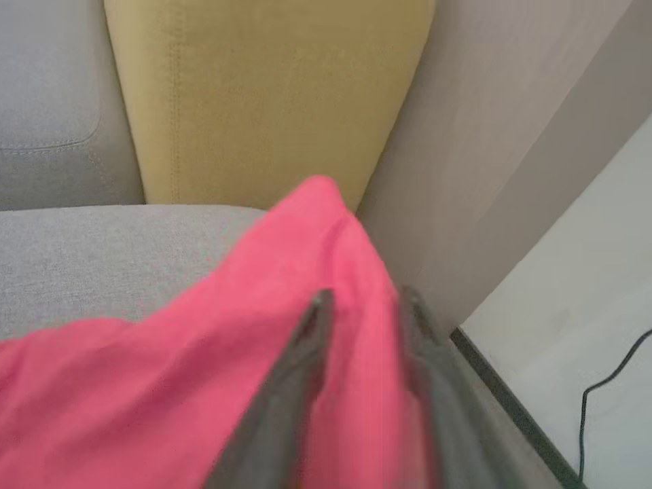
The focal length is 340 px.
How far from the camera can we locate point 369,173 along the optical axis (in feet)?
1.683

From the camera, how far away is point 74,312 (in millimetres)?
203

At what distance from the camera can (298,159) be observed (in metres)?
0.439

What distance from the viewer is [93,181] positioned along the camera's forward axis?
422mm

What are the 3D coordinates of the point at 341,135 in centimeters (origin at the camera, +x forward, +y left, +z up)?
(43.9, -2.1, 13.9)

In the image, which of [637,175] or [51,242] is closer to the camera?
[51,242]

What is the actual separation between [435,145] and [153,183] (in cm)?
37.2

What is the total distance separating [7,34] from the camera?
0.493 m

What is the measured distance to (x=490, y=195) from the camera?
1.344ft

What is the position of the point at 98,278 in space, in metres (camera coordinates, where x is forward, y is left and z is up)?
(0.228, 0.147, -0.022)

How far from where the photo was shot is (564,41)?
12.66 inches

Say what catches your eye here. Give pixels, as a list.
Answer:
- red garment (197, 367)

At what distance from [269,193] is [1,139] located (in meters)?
0.274

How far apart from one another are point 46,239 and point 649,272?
2.215ft

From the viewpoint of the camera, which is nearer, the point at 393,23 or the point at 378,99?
the point at 393,23

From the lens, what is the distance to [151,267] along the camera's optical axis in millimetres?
250

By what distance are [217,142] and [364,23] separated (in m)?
0.200

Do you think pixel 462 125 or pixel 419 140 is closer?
pixel 462 125
